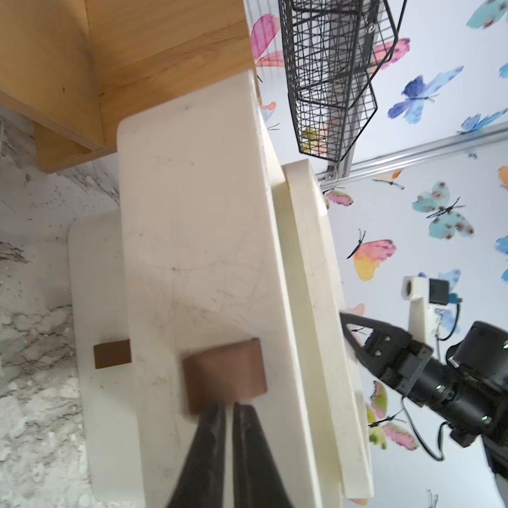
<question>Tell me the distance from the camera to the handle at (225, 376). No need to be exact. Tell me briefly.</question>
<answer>It's about 4 in away.</answer>
